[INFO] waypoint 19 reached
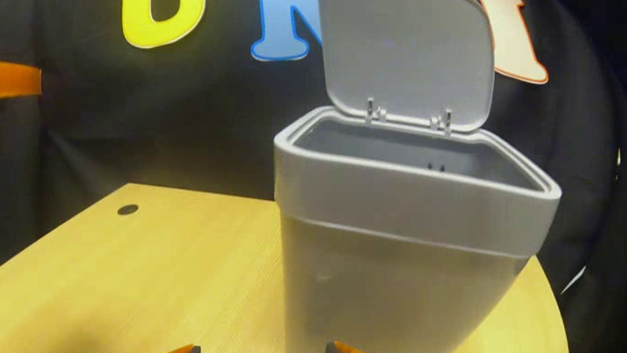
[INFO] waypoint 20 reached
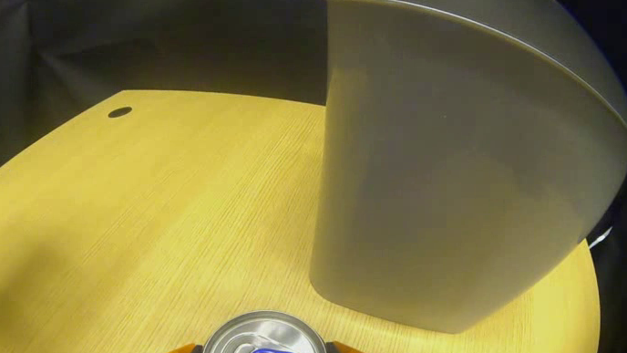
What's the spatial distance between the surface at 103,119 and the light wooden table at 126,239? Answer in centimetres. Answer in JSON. {"result_cm": 40.4}
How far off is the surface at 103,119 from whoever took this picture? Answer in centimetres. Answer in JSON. {"result_cm": 48.9}
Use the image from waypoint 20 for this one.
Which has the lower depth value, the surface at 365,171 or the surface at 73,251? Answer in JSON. {"result": "surface at 365,171"}
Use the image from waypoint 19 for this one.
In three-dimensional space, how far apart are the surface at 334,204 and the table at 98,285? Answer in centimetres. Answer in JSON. {"result_cm": 43.4}
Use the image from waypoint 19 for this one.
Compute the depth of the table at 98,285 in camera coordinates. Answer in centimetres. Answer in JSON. {"result_cm": 34.3}
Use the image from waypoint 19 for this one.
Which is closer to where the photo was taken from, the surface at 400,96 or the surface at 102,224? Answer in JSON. {"result": "surface at 400,96"}
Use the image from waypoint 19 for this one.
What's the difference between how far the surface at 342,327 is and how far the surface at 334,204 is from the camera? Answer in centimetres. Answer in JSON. {"result_cm": 4.9}
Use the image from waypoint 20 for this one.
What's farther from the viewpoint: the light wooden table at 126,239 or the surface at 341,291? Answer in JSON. {"result": "light wooden table at 126,239"}
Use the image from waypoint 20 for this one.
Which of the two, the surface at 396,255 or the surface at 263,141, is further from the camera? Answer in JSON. {"result": "surface at 263,141"}
